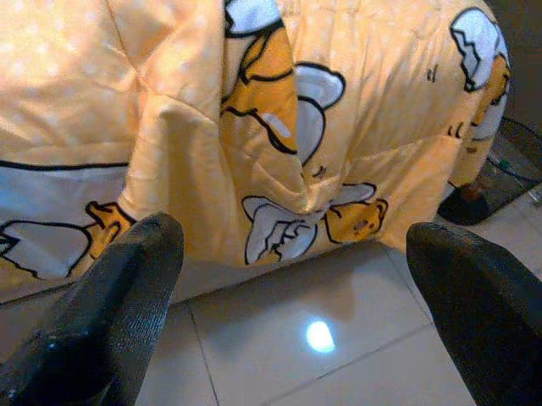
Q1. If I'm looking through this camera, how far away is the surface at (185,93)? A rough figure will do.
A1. 30 centimeters

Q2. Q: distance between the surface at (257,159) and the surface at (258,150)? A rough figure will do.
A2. 1 centimeter

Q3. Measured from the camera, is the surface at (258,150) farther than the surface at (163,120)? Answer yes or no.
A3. Yes

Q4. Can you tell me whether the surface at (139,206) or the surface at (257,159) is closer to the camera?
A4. The surface at (139,206)

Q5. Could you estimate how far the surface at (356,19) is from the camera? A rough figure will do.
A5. 40 centimeters

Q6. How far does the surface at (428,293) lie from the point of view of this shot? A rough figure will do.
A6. 9 centimeters

